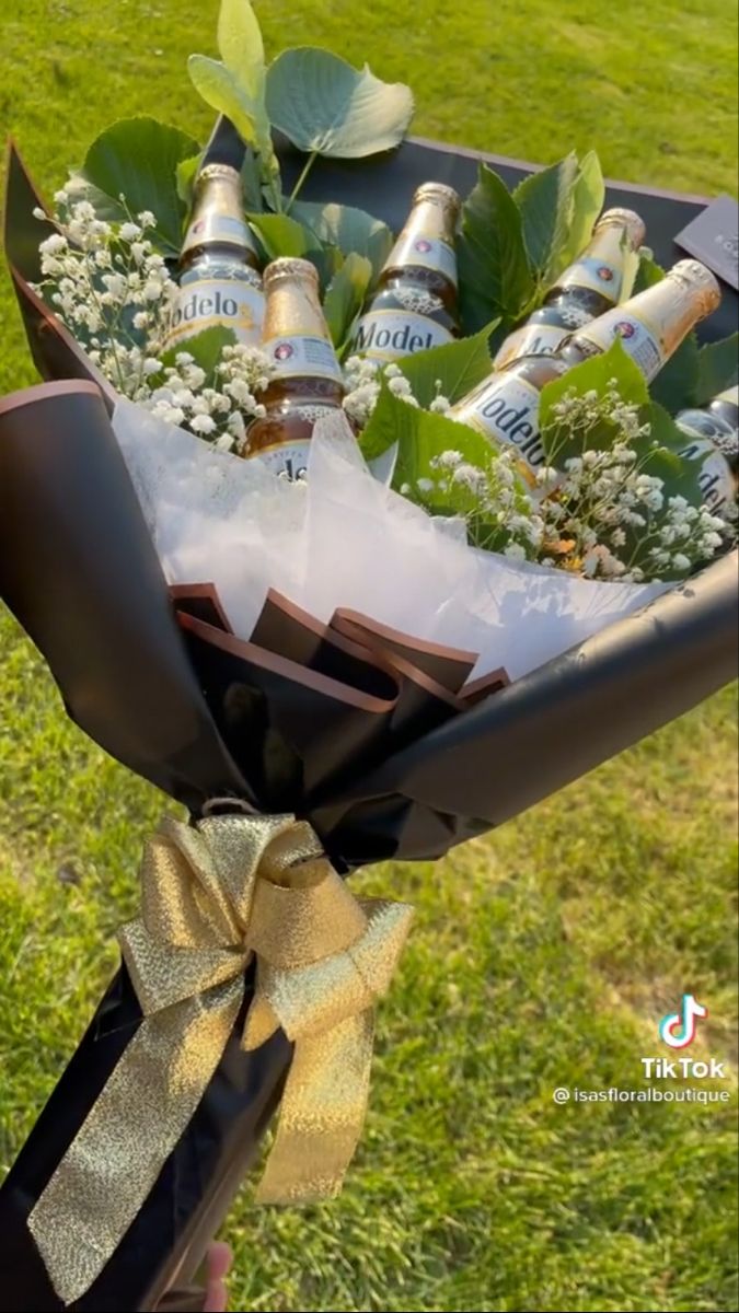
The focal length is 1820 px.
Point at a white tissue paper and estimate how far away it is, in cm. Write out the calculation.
Position in the image: (350, 550)
Endpoints: (125, 460), (599, 629)
Size in the image = sqrt((599 - 125)^2 + (629 - 460)^2) = 503 px
True size: about 25.7 cm
Distance = focal length * true size / size in the image = 1820 * 25.7 / 503 = 93.0 cm
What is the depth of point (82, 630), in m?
0.89
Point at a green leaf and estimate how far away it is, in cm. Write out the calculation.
Position in the image: (492, 255)
Endpoints: (485, 164), (495, 317)
Size in the image = sqrt((495 - 485)^2 + (317 - 164)^2) = 153 px
True size: about 9.9 cm
Distance = focal length * true size / size in the image = 1820 * 9.9 / 153 = 117.8 cm
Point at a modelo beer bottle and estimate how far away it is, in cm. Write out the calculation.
Position in the image: (625, 321)
Endpoints: (477, 428), (714, 278)
Size in the image = sqrt((714 - 477)^2 + (428 - 278)^2) = 280 px
True size: about 16.7 cm
Distance = focal length * true size / size in the image = 1820 * 16.7 / 280 = 108.5 cm
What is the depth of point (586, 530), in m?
1.00
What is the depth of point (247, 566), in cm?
93.3
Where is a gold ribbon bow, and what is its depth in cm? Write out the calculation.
Position in the image: (198, 1017)
Endpoints: (72, 1300), (318, 839)
Size in the image = sqrt((318 - 72)^2 + (1300 - 839)^2) = 523 px
True size: about 28.5 cm
Distance = focal length * true size / size in the image = 1820 * 28.5 / 523 = 99.2 cm
